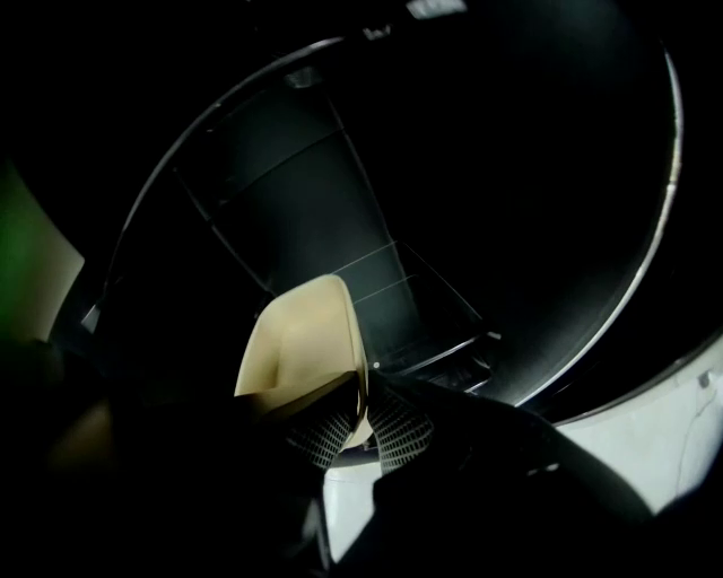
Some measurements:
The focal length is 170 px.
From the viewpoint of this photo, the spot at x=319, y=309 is 7.7 inches away.
